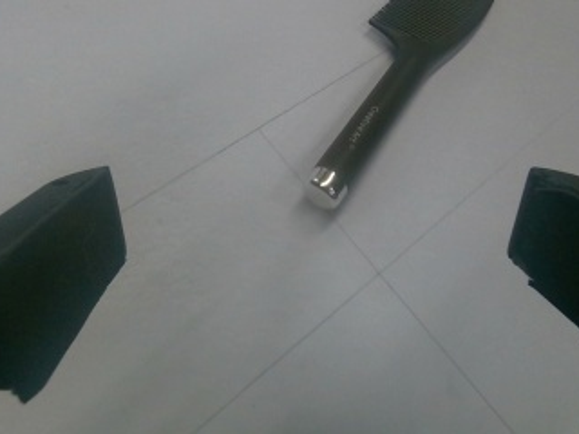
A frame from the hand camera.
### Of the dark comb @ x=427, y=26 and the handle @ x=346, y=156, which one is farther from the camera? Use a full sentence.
Of the handle @ x=346, y=156 and the dark comb @ x=427, y=26, the one sitting further away is the dark comb.

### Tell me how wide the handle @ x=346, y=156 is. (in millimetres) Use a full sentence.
The estimated width of the handle @ x=346, y=156 is 15 mm.

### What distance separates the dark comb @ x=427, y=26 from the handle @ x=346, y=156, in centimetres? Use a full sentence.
The Euclidean distance from the dark comb @ x=427, y=26 to the handle @ x=346, y=156 measures 10.6 cm.

